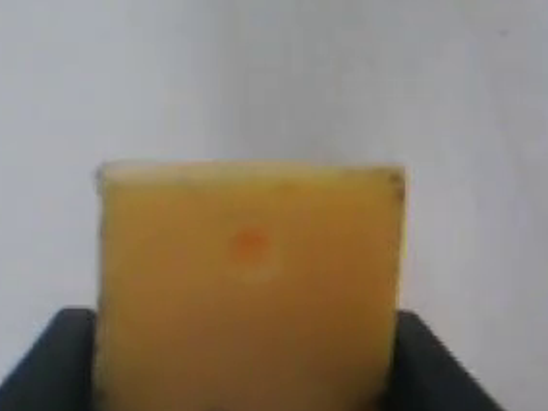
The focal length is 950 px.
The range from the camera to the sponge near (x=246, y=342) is 10 cm.
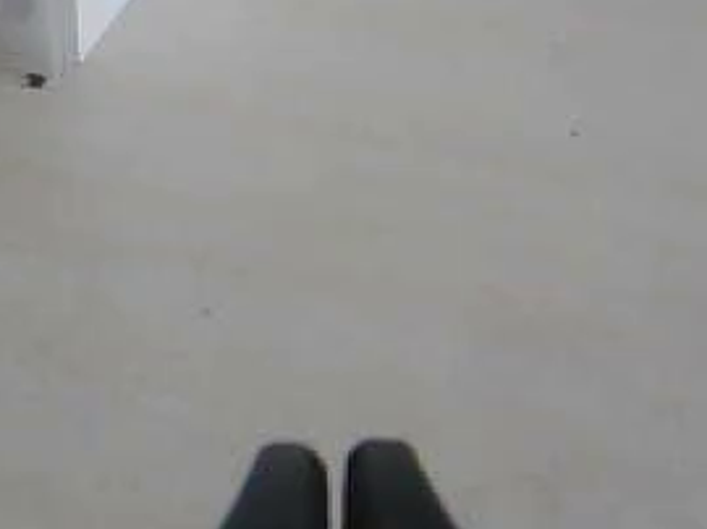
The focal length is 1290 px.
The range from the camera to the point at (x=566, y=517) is 34 cm.
